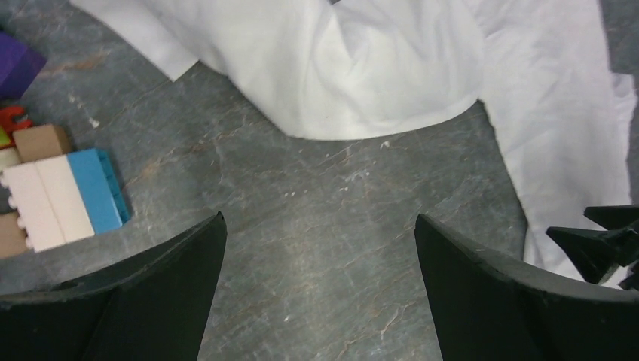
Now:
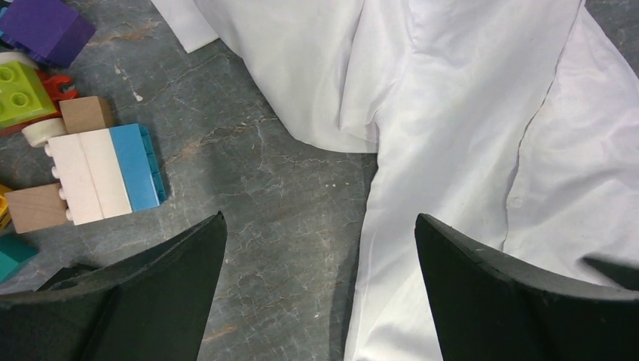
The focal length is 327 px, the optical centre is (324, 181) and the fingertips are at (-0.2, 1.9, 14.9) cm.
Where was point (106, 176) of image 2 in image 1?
[66, 201]
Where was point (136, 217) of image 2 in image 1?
[99, 239]
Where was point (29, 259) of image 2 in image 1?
out of view
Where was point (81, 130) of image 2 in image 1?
[37, 158]
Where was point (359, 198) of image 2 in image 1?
[318, 204]
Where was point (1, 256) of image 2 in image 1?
out of view
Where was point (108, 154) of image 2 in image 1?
[67, 180]
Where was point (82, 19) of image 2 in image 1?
[32, 51]
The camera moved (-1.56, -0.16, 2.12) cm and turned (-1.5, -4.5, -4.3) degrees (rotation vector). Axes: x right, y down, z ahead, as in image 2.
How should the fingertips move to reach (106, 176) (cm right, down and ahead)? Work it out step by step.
Same point in image 1: (66, 201)
Lens distortion: small
With the camera's turn undone = (66, 201) rotated by (1.5, 4.5, 4.3) degrees = (105, 174)
Disparity in y = 174 − 176 = -2 px, too small to triangulate
Estimated depth ≈ 23.4 cm
Right of the camera ≈ -15.8 cm
Down from the camera ≈ -0.4 cm
Offset = (right, down, depth) − fingertips = (-15.8, -0.4, 23.4) − (-0.2, 1.9, 14.9) = (-15.6, -2.3, 8.5) cm
Between the fingers? no
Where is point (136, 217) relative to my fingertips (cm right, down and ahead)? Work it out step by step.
Same point in image 1: (99, 239)
Lens distortion: small
With the camera's turn undone = (99, 239) rotated by (1.5, 4.5, 4.3) degrees = (133, 212)
Disparity in y = 212 − 217 = -5 px, too small to triangulate
Estimated depth ≈ 27.0 cm
Right of the camera ≈ -15.8 cm
Down from the camera ≈ 3.0 cm
Offset = (right, down, depth) − fingertips = (-15.8, 3.0, 27.0) − (-0.2, 1.9, 14.9) = (-15.6, 1.1, 12.1) cm
Between the fingers? no
